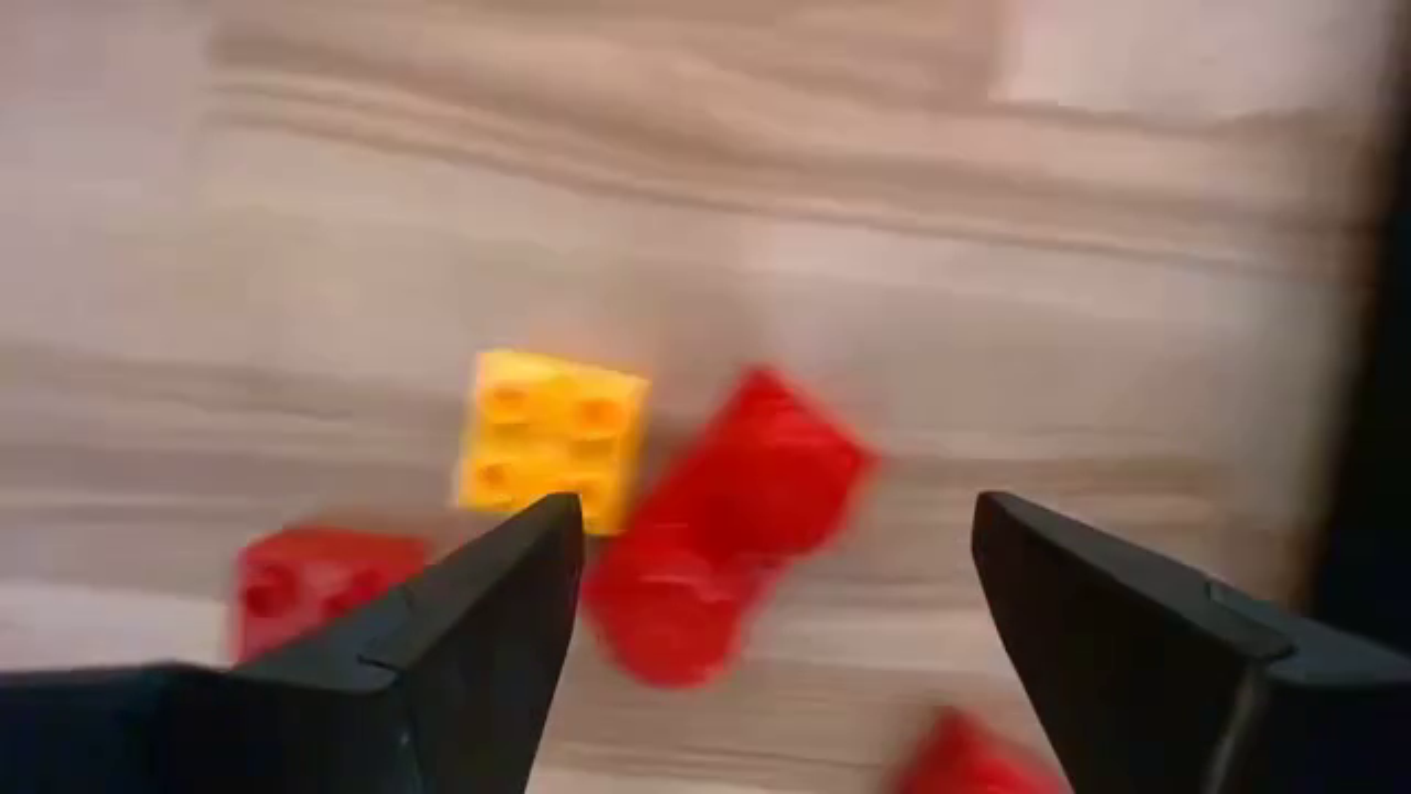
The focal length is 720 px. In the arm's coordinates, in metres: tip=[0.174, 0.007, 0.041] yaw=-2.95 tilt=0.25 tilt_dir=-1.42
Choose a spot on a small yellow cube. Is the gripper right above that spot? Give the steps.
Small yellow cube: pixel (552, 440)
Going straight down, the gripper lands at: (771, 476)
Gap right in the picture ≈ -0.043 m
Gap up in the picture ≈ 0.007 m
Picture right, in the arm's axes = (cos(yaw), sin(yaw)) = (cos(-2.95), sin(-2.95)) = (-0.982, -0.190)
Picture up, in the arm's axes = (-sin(yaw), cos(yaw)) = (0.190, -0.982)
Move = gap right × picture right + gap up × picture up = -0.043 × (-0.982, -0.190) + 0.007 × (0.190, -0.982) = (0.044, 0.001) m
Target = tip + move = (0.174, 0.007) + (0.044, 0.001) = (0.218, 0.008) m
Distance to move = √(0.044² + 0.001²) = 0.044 m
Lined up (within 0.02 m)? 0.044 ≥ 0.02, so no
